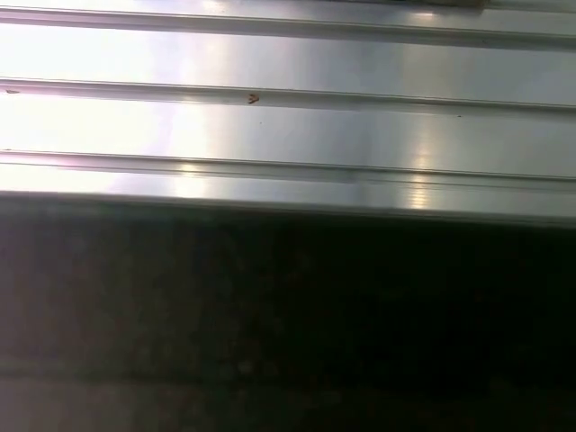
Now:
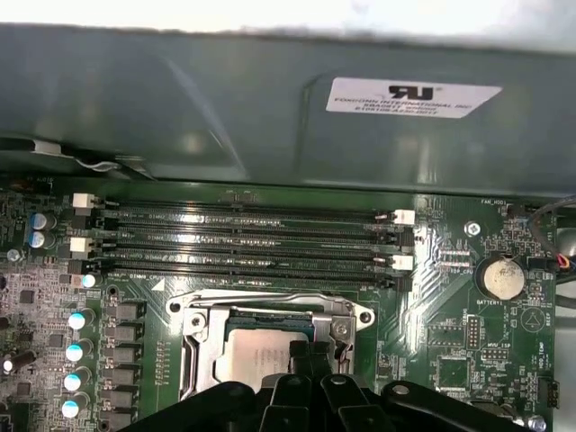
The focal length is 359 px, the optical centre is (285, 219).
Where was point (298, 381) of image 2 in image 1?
out of view
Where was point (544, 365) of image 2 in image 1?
out of view
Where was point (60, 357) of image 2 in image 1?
out of view
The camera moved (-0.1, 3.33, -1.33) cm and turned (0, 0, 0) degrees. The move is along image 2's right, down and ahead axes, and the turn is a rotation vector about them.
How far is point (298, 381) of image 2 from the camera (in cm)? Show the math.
Match in image 1: out of view, so can't triangulate
Depth by eye: about 11.4 cm
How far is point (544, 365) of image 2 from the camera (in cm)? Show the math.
Match in image 1: out of view, so can't triangulate
Depth by eye: about 17.6 cm
